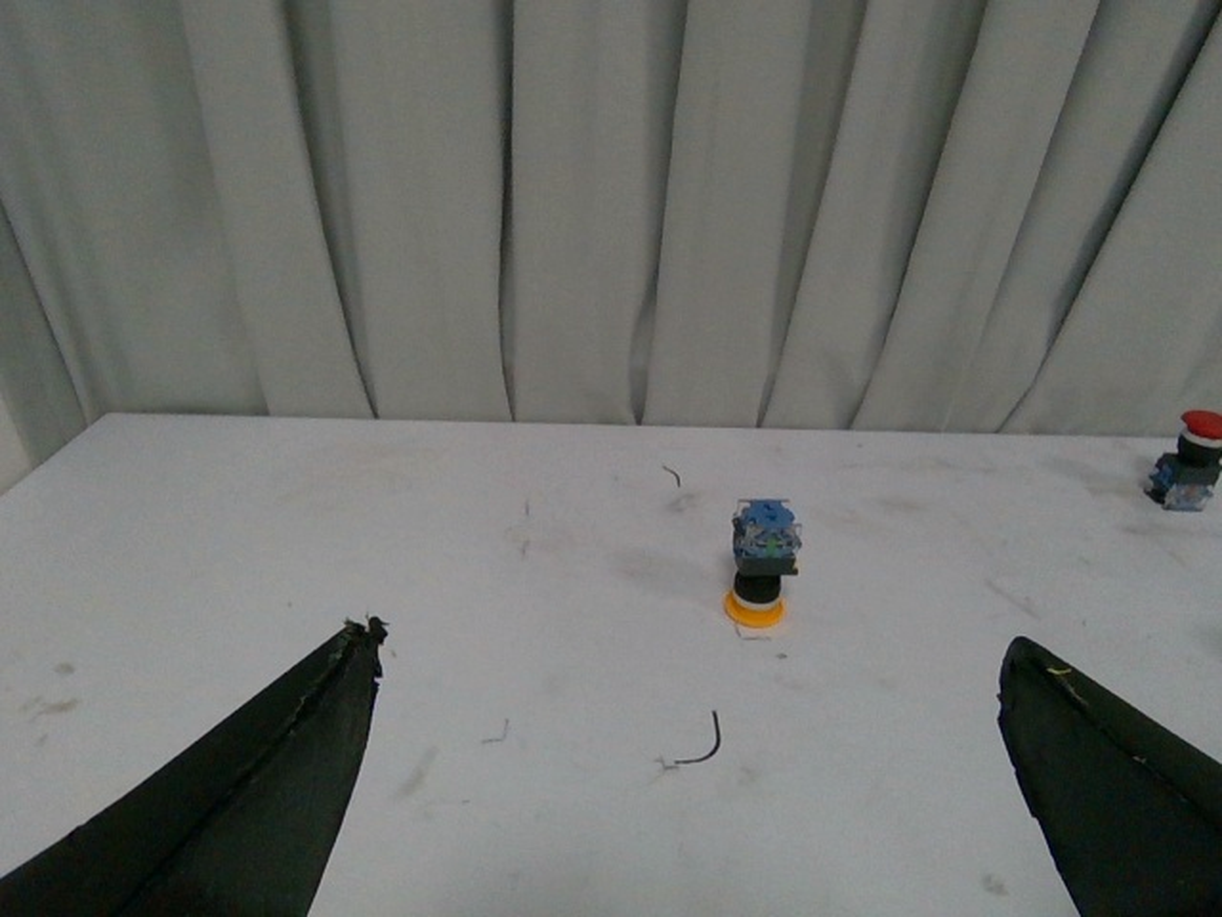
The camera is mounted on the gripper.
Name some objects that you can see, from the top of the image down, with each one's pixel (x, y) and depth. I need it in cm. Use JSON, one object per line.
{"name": "gray curtain", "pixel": [858, 214], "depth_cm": 58.0}
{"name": "blue block with orange base", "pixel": [766, 539], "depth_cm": 44.6}

